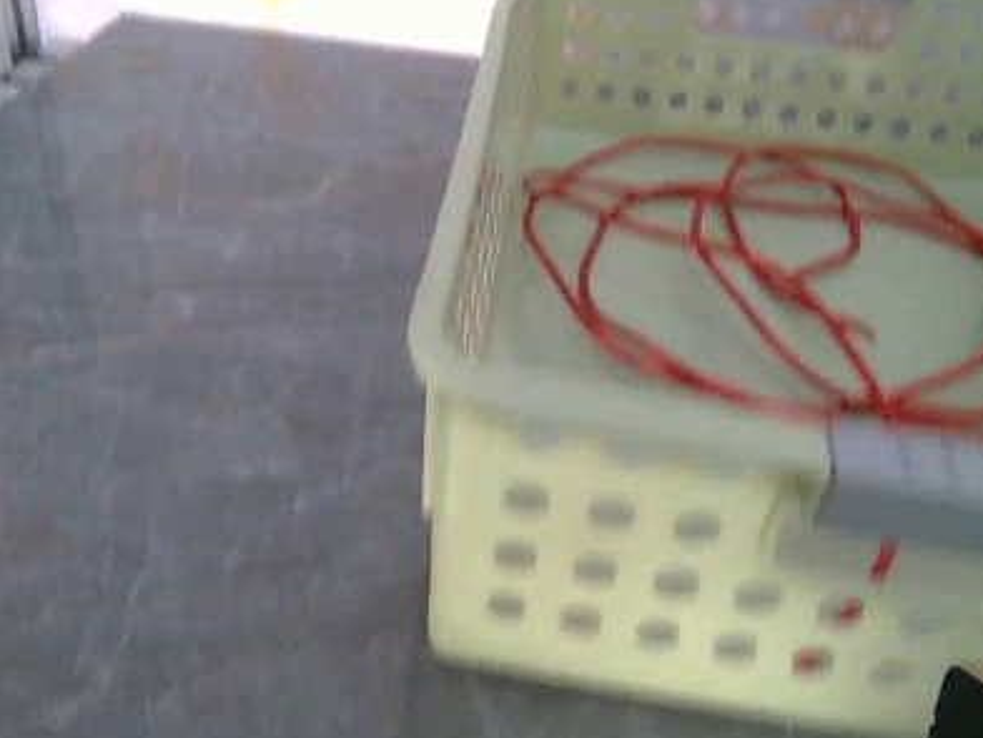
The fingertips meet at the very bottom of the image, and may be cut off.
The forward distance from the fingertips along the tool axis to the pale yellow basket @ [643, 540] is 7 cm.
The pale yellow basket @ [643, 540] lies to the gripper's right.
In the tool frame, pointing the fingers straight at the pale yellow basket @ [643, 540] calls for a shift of 3 cm right and 3 cm down.
